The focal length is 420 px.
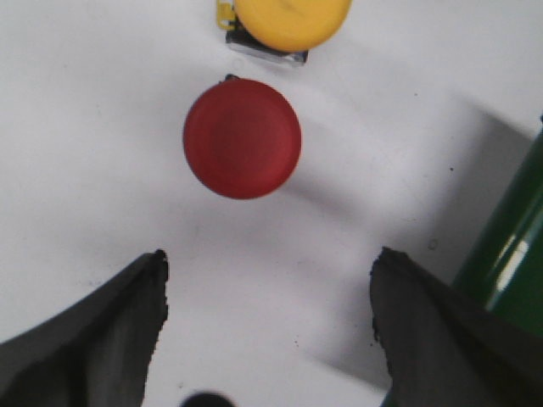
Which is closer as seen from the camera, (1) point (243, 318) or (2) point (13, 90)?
(2) point (13, 90)

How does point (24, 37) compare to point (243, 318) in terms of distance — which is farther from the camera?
point (243, 318)

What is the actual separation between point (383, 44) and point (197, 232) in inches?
5.25

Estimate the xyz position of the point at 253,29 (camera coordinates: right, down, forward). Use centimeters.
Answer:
(-0.6, -4.9, 13.1)

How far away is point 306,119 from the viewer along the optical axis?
21.2 centimetres

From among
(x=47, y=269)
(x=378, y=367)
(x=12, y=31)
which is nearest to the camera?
(x=12, y=31)

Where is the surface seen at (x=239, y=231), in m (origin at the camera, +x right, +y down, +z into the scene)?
(-0.017, 0.024, 0.218)

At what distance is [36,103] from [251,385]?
18.3 cm

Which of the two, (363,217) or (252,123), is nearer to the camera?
(252,123)

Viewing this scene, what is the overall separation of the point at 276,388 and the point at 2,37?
0.225 m

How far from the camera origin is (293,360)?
236 mm

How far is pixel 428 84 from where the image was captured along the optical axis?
0.705 ft

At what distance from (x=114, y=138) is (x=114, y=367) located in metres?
0.141

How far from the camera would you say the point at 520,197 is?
0.161 meters

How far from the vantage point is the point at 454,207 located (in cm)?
22.7

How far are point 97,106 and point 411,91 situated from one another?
0.509 ft

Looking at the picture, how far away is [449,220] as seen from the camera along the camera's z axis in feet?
0.750

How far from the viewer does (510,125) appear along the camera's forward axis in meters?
0.223

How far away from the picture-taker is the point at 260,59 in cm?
20.4

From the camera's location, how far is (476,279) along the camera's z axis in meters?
0.164

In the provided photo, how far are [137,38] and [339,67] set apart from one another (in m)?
0.098

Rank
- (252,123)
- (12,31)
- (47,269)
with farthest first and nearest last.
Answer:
(47,269), (12,31), (252,123)

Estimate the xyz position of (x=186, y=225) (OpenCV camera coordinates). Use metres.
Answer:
(-0.044, 0.020, 0.214)
